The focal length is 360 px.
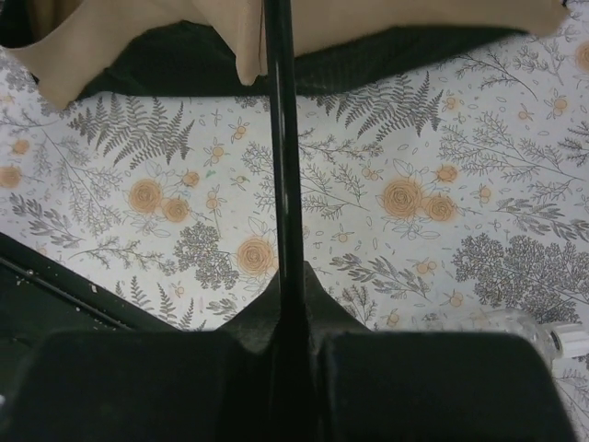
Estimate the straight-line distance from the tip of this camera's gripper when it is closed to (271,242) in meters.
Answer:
0.248

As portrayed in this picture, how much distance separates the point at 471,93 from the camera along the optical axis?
40.0cm

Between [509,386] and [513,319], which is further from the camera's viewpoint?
[513,319]

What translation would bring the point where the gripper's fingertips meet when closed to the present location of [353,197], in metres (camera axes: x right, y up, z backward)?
(0.063, 0.049, -0.246)

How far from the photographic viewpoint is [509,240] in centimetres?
37.7

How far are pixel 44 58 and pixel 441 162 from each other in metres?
0.434

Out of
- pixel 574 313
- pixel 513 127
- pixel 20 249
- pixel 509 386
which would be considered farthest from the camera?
pixel 20 249

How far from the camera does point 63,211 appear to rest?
420 millimetres

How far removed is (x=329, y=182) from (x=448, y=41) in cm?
19.2

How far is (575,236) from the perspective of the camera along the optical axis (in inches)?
14.65

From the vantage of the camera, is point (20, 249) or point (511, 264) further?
point (20, 249)

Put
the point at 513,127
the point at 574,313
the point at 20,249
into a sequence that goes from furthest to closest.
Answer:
1. the point at 20,249
2. the point at 513,127
3. the point at 574,313

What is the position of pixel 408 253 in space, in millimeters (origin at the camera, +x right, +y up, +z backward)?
(117, -31, -383)

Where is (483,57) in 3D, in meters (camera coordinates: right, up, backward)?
(0.210, 0.189, -0.404)

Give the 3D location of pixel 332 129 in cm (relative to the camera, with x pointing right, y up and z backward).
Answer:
(3.9, 10.8, -40.7)

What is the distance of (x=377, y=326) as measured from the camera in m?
0.377

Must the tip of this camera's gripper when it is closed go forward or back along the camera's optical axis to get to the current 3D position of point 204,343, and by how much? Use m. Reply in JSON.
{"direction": "back", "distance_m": 0.116}

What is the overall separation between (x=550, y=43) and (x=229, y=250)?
427 mm

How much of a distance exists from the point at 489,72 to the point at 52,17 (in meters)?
0.496

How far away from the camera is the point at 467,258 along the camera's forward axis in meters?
0.378

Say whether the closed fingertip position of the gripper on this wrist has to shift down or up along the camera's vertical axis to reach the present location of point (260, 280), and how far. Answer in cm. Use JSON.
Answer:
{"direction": "down", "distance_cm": 4.1}

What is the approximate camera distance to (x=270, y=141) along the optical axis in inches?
16.16

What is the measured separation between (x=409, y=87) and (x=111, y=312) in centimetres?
42.0

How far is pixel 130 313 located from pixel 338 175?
27.9 centimetres

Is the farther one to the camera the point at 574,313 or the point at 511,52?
the point at 511,52

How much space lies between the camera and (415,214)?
388 millimetres

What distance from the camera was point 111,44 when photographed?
0.369 meters
